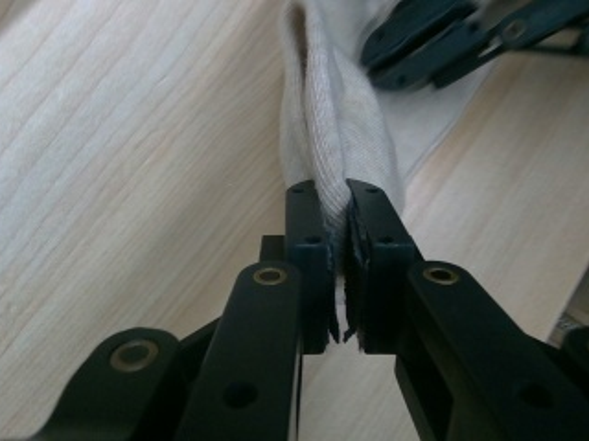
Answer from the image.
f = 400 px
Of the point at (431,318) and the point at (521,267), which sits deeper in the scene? the point at (521,267)
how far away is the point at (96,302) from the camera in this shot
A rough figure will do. around 135mm
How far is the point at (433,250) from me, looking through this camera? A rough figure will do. around 165mm
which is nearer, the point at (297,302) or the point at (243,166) the point at (297,302)
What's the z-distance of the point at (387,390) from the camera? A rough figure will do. around 156mm
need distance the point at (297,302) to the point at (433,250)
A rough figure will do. around 112mm
